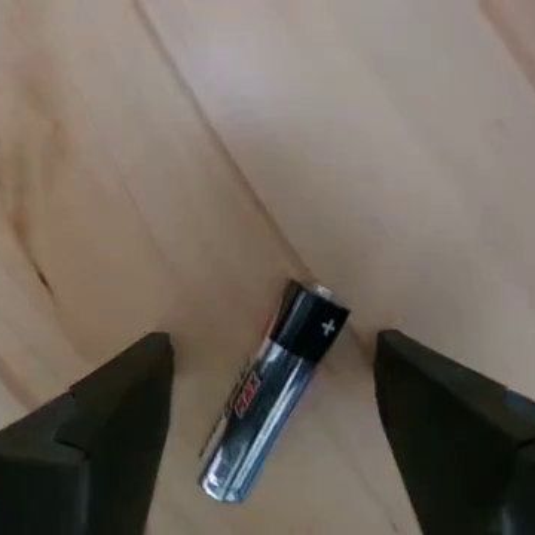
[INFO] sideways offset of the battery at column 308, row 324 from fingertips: Right by 6 mm.
